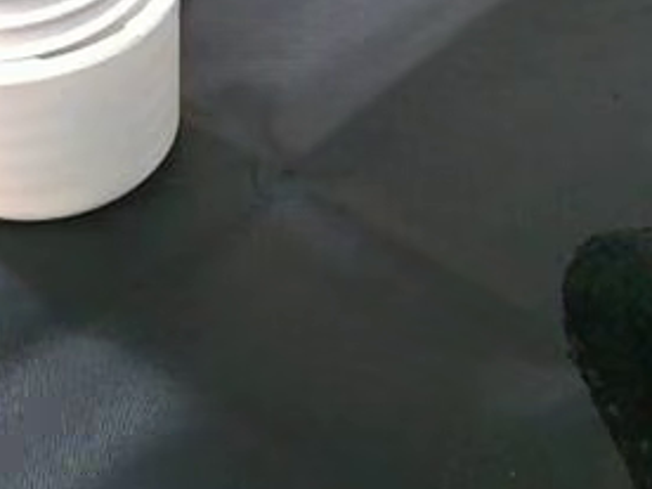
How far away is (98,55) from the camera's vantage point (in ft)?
0.508

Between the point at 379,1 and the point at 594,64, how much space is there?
5.1 centimetres

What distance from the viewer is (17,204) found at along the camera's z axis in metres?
0.171

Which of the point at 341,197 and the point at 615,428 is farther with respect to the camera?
the point at 341,197

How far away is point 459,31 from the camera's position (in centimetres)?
22.2

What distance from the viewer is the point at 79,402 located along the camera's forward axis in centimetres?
15.2

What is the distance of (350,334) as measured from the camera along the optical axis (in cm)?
16.5

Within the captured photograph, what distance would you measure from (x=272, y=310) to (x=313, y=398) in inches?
0.71

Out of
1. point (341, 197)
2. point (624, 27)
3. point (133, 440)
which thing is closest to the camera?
point (133, 440)

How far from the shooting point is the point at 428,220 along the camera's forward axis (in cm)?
18.4

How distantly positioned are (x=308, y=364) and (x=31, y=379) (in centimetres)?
4.6

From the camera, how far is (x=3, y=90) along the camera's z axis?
0.497 feet

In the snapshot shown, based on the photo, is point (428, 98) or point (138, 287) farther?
point (428, 98)

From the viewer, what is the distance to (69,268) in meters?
0.169

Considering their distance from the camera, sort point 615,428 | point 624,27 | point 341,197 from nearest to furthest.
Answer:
point 615,428
point 341,197
point 624,27

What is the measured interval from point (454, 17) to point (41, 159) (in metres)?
0.107

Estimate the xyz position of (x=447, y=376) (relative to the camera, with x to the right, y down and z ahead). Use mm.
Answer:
(20, 22, 163)

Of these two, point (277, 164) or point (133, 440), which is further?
point (277, 164)

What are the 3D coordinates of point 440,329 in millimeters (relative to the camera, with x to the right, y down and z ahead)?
(19, 15, 169)

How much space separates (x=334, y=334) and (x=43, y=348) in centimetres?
4.9

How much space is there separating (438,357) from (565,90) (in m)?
0.078

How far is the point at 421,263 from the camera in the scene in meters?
0.177

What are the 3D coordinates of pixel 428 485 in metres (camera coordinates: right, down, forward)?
(0.015, 0.037, 0.151)
